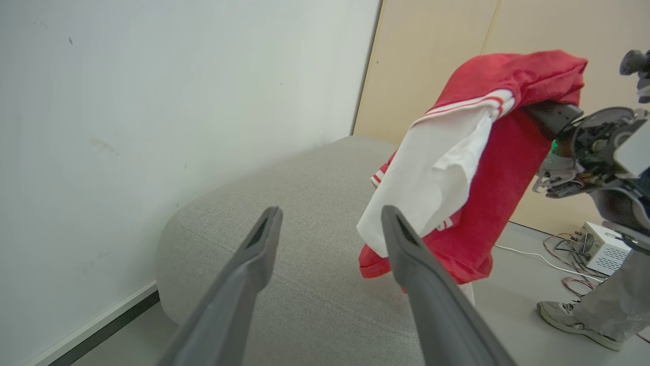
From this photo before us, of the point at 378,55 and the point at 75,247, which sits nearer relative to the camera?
the point at 75,247

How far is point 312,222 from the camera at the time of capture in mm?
470

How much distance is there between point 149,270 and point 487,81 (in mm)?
749

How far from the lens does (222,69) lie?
1.977 feet

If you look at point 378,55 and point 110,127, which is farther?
point 378,55

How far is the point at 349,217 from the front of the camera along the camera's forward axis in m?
0.500

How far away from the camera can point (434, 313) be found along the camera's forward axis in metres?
0.063

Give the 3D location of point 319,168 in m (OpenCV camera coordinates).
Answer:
(-0.016, -0.073, 0.700)

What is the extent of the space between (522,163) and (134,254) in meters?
0.712

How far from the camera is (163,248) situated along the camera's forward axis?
459 mm

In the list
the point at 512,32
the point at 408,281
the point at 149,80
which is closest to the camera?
the point at 408,281

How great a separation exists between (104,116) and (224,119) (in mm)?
280

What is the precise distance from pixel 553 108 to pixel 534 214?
160.3 cm

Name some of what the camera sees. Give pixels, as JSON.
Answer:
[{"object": "cabled white box", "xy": [602, 246]}]

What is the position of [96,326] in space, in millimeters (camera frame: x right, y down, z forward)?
(-490, 285, 499)

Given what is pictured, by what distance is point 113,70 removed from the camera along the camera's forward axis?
0.401 m

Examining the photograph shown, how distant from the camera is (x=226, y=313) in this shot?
0.204ft

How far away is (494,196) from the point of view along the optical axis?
0.702 ft
